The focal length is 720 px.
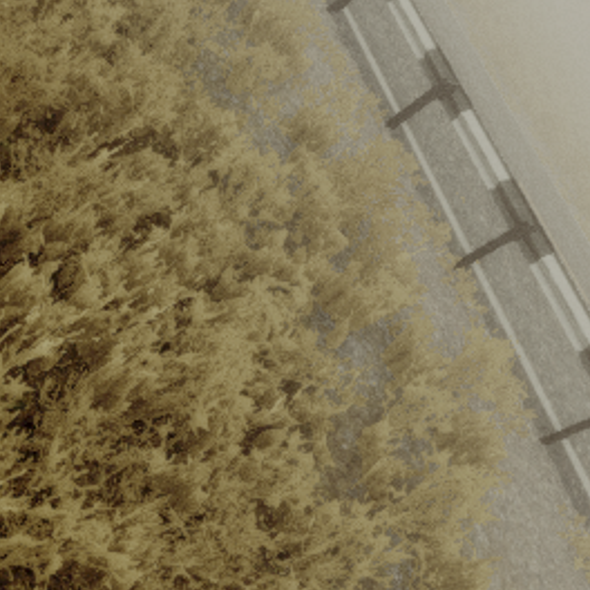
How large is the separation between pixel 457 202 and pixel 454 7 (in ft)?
36.6

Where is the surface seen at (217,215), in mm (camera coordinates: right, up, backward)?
(-500, 524, -4552)

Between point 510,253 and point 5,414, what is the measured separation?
7.57 m

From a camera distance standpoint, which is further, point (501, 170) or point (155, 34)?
point (501, 170)

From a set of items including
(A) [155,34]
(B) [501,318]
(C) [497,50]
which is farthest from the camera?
(C) [497,50]

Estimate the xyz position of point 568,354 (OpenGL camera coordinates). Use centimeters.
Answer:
(330, -68, -891)

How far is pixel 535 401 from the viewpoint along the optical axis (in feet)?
24.8

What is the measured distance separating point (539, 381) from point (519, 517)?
2.01 metres

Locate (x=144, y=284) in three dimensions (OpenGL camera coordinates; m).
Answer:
(-0.83, 0.07, -3.91)

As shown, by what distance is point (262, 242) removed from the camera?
5.28 m

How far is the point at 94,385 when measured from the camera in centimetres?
342

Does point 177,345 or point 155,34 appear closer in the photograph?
point 177,345

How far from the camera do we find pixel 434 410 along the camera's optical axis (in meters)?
5.07

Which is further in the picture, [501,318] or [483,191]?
[483,191]

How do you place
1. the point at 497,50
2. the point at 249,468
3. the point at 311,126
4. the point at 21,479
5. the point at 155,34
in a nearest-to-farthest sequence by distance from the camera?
the point at 21,479, the point at 249,468, the point at 155,34, the point at 311,126, the point at 497,50

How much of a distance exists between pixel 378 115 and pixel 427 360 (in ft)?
12.9

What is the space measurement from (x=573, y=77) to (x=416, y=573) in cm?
3297

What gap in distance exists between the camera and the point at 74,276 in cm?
376

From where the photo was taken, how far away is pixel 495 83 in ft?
52.5

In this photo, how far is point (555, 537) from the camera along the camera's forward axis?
653 centimetres

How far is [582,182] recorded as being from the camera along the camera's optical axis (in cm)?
1786

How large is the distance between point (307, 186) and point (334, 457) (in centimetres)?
211

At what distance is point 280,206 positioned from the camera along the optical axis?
17.9 feet
